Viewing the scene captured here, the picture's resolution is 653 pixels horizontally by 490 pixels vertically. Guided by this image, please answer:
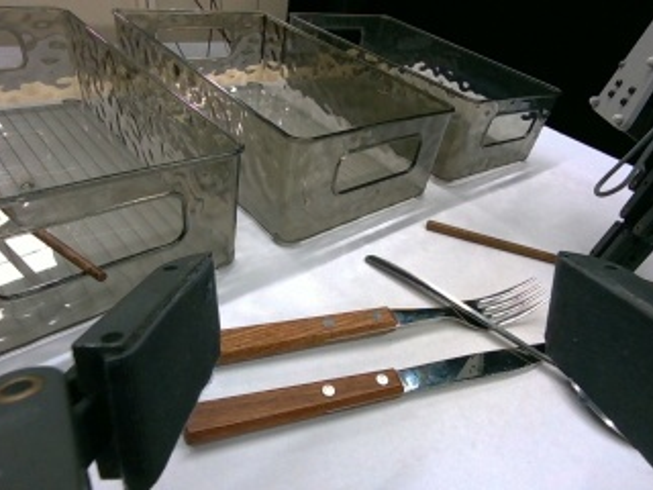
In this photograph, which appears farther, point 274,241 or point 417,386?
point 274,241

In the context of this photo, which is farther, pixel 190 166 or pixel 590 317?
pixel 190 166

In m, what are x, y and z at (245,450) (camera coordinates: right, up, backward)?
(-0.033, -0.084, -0.183)

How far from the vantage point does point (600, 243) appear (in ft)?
1.03

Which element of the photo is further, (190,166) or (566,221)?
(566,221)

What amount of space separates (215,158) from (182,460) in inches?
5.17

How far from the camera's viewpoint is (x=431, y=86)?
366 mm

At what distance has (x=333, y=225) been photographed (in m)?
0.31

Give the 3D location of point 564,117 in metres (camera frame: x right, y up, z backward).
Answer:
(0.399, 0.214, -0.720)

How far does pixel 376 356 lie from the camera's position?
231 mm

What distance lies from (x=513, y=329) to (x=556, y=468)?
8.4cm

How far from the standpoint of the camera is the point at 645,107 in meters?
0.26

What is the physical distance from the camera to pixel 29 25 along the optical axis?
13.96 inches

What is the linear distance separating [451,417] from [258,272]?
0.440 feet

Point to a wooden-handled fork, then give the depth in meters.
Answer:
(325, 329), 0.225 meters

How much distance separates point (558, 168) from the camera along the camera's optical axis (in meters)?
0.47

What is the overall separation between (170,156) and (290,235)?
0.09 metres

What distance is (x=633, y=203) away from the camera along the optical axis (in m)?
0.30

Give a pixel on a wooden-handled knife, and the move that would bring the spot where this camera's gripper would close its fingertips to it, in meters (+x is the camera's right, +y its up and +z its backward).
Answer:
[305, 399], offset (-0.025, -0.060, -0.082)

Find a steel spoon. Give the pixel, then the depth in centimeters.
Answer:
(447, 299), 26.7 centimeters
